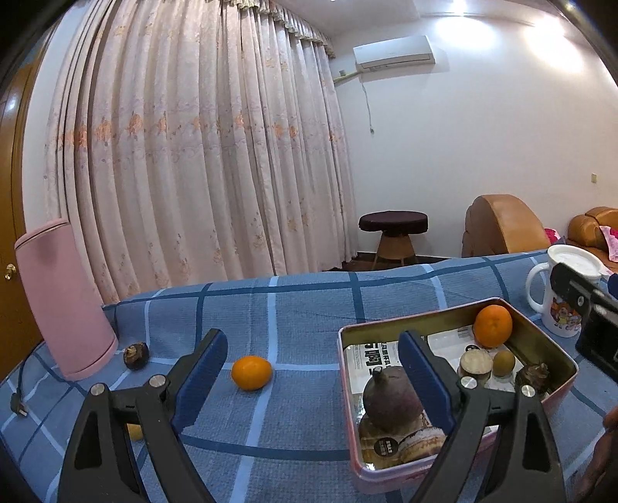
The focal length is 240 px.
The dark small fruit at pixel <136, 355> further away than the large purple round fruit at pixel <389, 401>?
yes
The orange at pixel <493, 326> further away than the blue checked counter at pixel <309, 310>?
no
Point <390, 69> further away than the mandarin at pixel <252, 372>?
yes
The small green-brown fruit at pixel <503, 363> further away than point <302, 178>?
no
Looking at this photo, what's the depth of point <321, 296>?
I'd estimate 29.1cm.
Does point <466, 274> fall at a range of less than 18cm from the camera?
no
